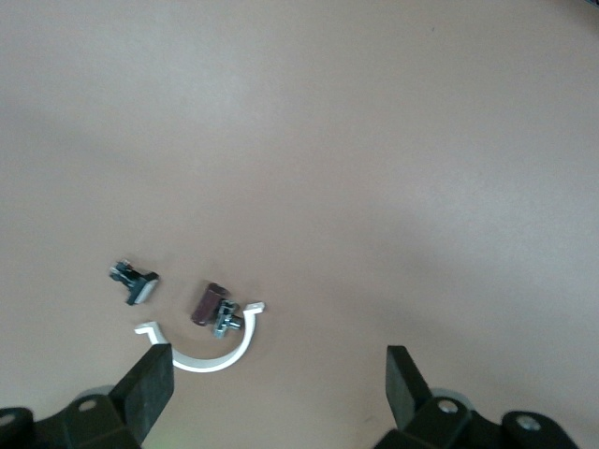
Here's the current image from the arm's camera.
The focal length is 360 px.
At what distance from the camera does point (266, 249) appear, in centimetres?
54.6
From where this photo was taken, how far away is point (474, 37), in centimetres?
48.5
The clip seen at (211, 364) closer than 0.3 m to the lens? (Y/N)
N
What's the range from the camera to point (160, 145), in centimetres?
51.5
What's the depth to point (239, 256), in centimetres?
54.7
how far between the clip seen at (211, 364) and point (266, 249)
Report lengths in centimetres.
20.6
